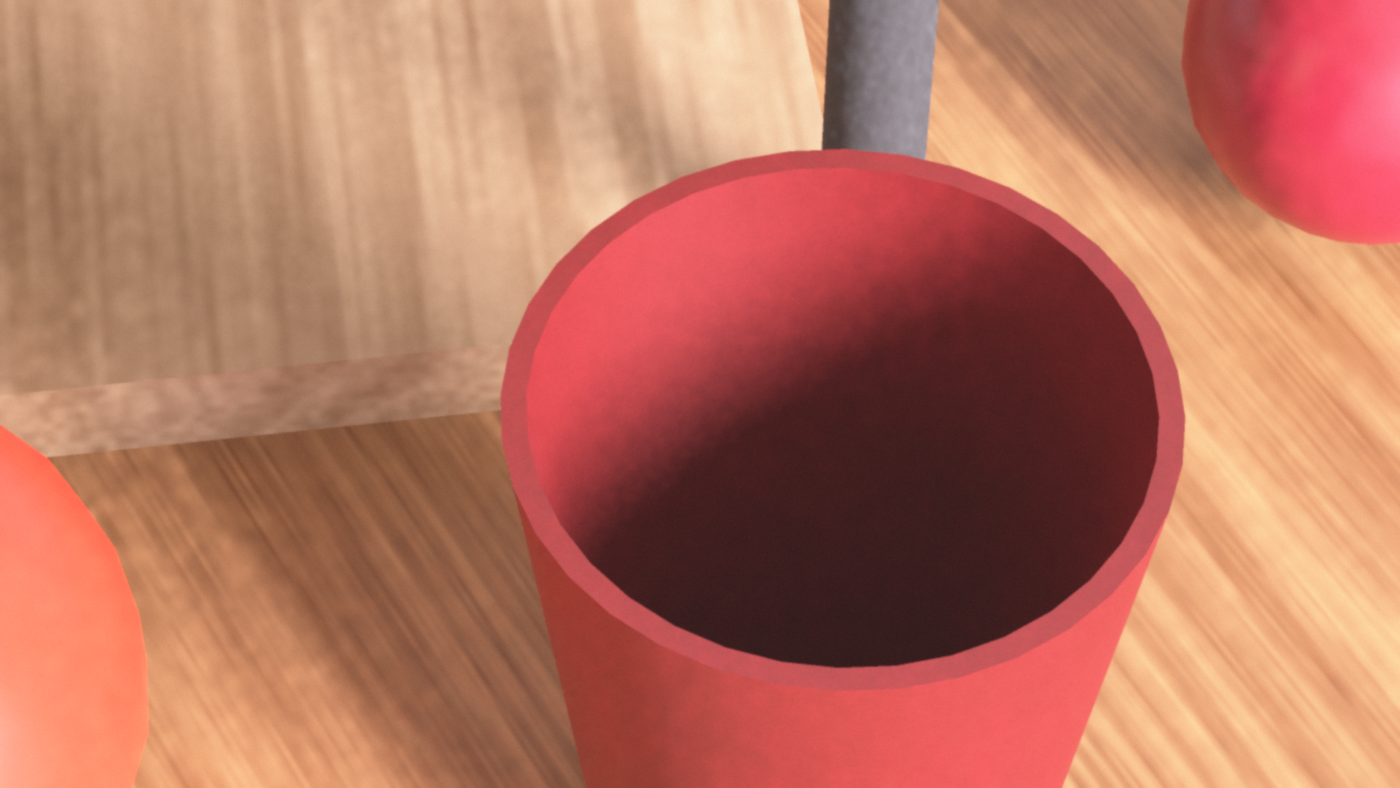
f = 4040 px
**What's the range from the camera to point (294,647)? Report lengths in centimetres. Number only.**
56.2

**Need depth of point (380,74) from the camera. Report lengths in centimetres. Number only.**
60.8

**I want to know how far point (419,670) is from the camera. Report lengths in centimetres. Number only.**
56.0

**I want to know how far point (245,30) is from the camera. Report lengths in centimetres. Number only.**
61.3

**At what distance from the camera does point (1198,607) appear? Report lengths in centimetres. Number only.**
56.8

**Based on this photo, what's the distance between point (245,30) and point (419,670)? Report lengths in centimetres. Number only.**
11.2

